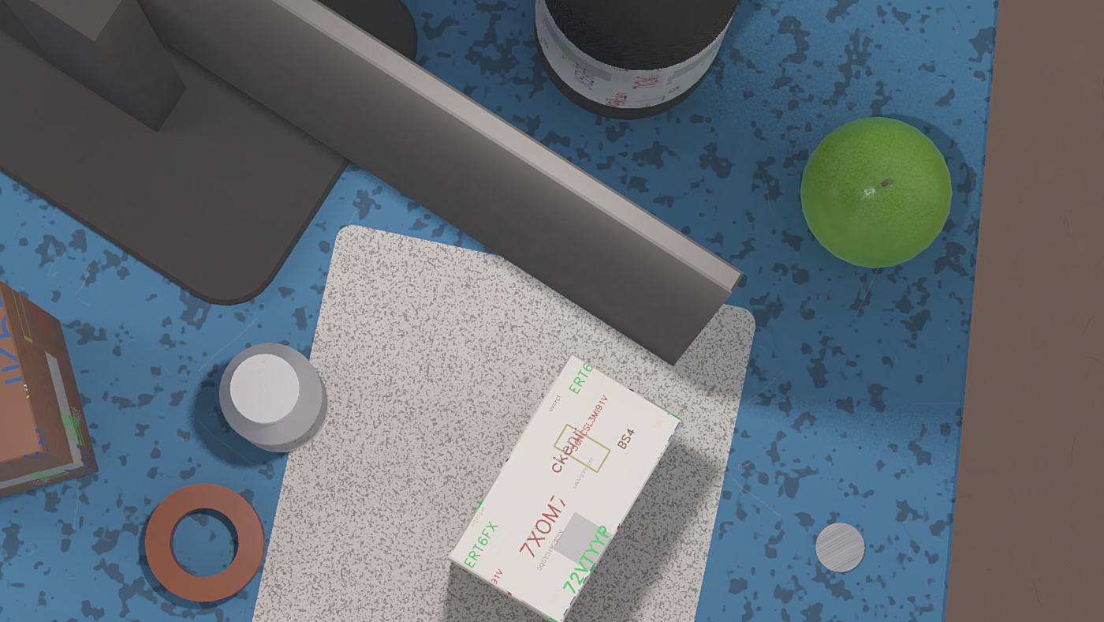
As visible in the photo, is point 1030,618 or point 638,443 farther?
point 1030,618

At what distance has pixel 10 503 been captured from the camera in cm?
164.7

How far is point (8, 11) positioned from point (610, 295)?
0.41m

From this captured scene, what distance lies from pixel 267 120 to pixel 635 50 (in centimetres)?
25.8

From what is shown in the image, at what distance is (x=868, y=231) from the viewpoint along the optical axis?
160.7 cm

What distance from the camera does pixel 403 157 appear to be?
1377 millimetres

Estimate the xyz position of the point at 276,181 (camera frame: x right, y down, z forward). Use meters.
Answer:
(-0.129, -0.060, 1.652)

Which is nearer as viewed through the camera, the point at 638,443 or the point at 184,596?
the point at 638,443

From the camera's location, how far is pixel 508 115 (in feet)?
5.47

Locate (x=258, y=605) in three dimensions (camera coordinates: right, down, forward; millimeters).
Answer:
(-137, 137, 1645)

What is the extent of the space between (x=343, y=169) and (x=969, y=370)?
1.03 metres

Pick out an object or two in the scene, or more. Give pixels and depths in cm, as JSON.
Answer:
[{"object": "bottle", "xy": [274, 397], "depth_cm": 153.1}, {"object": "box", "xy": [565, 489], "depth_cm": 149.2}]

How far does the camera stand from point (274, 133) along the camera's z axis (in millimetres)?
1654

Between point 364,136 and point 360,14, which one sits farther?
point 360,14

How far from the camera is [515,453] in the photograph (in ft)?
4.90

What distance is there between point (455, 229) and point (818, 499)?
213mm

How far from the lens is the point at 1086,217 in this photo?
2608 mm

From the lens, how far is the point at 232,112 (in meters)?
1.65
